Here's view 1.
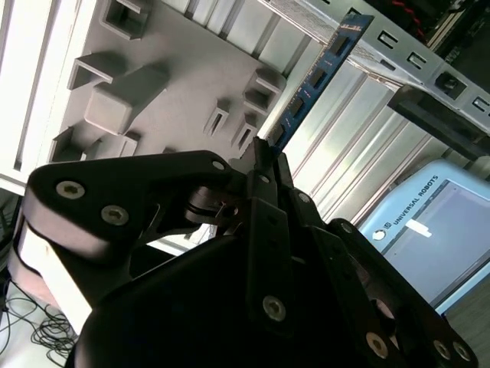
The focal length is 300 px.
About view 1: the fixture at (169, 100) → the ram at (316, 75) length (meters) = 0.23
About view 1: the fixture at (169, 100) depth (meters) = 0.34
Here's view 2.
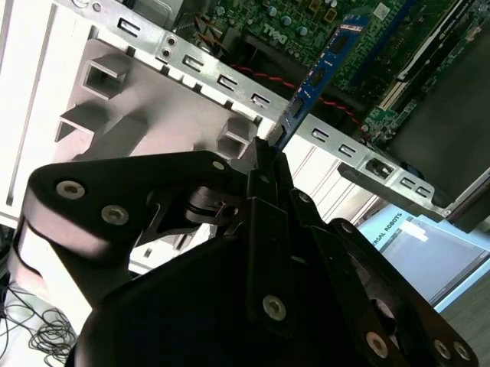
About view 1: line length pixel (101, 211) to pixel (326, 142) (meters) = 0.34
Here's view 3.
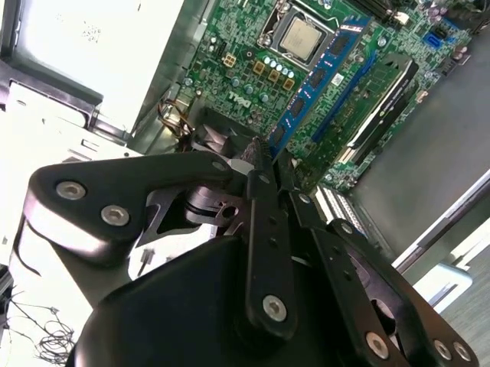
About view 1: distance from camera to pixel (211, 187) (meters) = 0.11
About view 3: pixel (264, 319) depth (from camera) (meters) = 0.06
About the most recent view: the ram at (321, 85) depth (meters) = 0.15
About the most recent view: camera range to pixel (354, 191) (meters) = 0.39
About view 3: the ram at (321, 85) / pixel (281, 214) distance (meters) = 0.08
